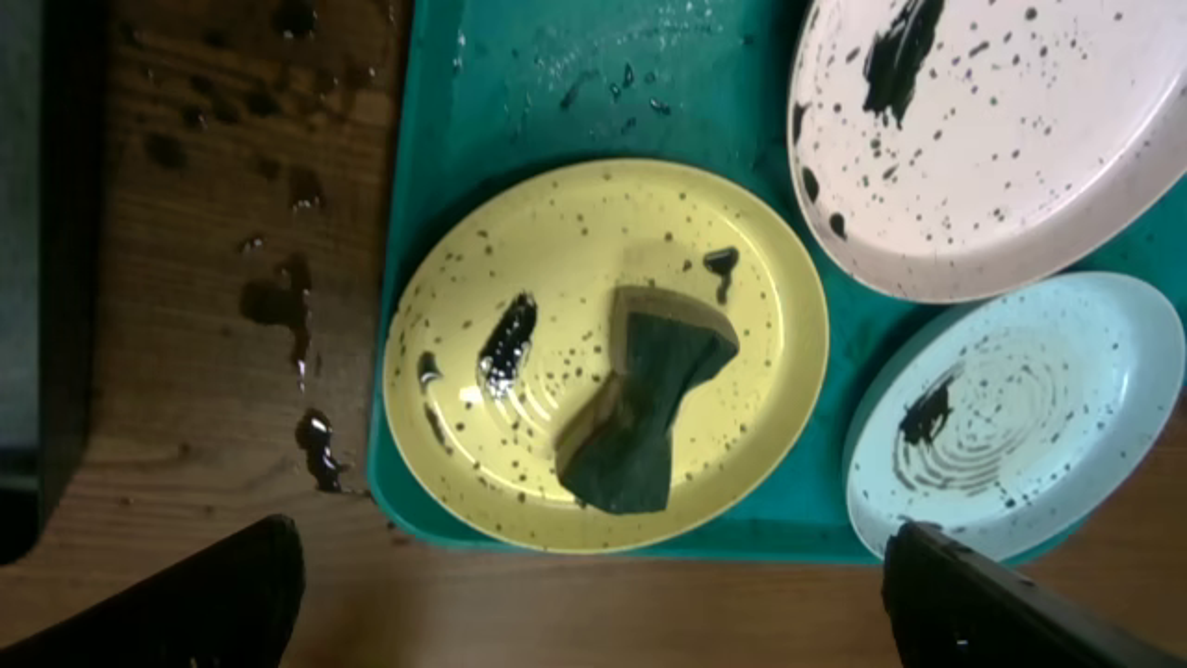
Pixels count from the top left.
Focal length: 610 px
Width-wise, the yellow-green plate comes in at 18.4 cm.
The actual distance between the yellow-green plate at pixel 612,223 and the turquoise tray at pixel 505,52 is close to 7.3 cm.
